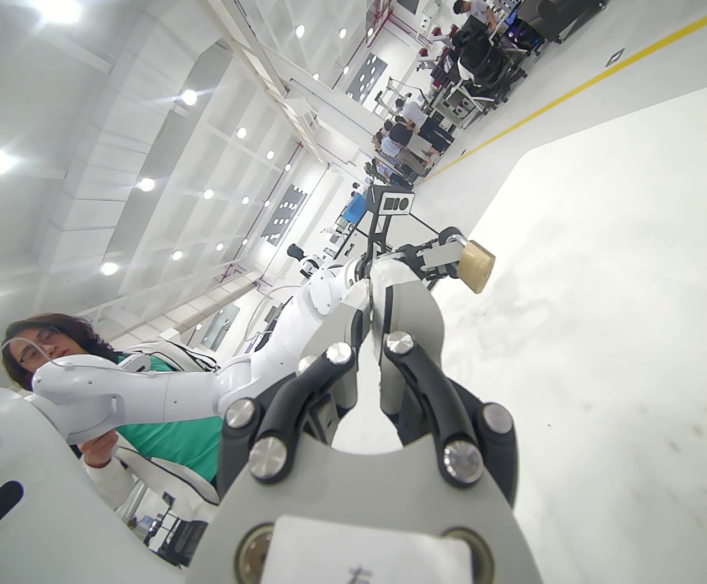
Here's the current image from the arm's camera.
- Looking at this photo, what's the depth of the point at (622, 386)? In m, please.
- 0.19 m
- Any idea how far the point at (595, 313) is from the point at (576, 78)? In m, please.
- 2.93 m
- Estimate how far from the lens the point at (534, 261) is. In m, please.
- 0.36 m
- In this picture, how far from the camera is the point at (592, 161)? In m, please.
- 0.36 m
